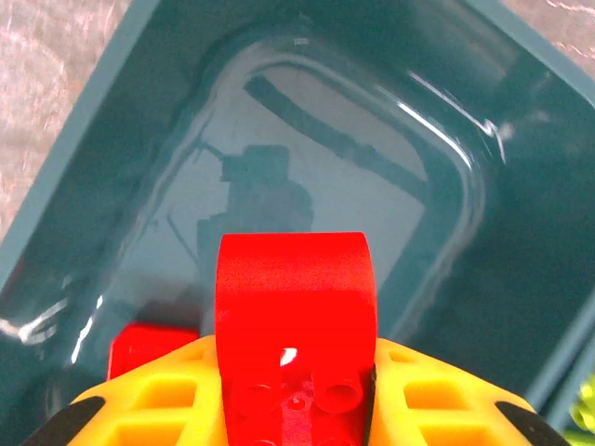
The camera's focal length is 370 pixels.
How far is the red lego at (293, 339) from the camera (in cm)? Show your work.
True size ≈ 3.0 cm
Edge pixels: (216, 339), (376, 339)
Apparent size = 376 − 216 = 160 px
Distance = focal length × true size ÷ apparent size = 370 × 3.0 ÷ 160 = 6.9 cm
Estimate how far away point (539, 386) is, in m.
0.119
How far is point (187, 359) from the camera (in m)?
0.079
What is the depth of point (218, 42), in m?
0.132
